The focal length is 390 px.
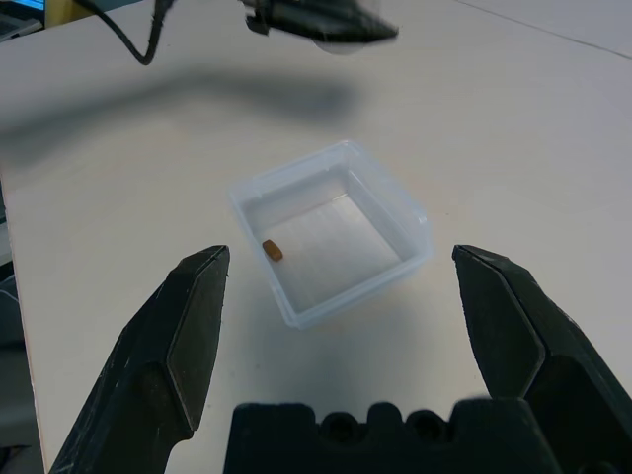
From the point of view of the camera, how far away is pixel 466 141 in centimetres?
37.3

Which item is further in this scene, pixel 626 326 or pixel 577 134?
pixel 577 134

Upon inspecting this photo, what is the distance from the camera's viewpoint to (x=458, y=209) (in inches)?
12.60

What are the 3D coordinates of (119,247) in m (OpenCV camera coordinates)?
(-0.162, 0.011, 0.332)

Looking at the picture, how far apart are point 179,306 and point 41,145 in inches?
18.35

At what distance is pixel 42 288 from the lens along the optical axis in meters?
0.310

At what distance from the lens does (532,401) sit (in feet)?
0.270

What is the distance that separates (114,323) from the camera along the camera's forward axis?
11.21 inches

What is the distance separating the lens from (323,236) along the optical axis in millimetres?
321

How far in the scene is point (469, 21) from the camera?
53.5cm

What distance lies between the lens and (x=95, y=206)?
369 mm

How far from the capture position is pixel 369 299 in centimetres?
27.7

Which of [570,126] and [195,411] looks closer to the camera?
[195,411]

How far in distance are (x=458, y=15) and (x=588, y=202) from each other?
1.233 ft

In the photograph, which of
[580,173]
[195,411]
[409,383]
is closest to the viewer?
[195,411]

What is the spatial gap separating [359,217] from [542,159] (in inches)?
6.92

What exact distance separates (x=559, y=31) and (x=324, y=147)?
0.361 m

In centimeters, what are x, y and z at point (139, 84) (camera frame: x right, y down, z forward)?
(-22.6, -20.2, 51.7)

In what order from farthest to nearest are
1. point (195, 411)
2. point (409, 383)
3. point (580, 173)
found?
point (580, 173) > point (409, 383) > point (195, 411)

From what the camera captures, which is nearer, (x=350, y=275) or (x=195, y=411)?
(x=195, y=411)

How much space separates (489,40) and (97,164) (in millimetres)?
496

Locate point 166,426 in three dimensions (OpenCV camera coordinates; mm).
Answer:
(-29, 40, 80)

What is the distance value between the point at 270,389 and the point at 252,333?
0.042 metres
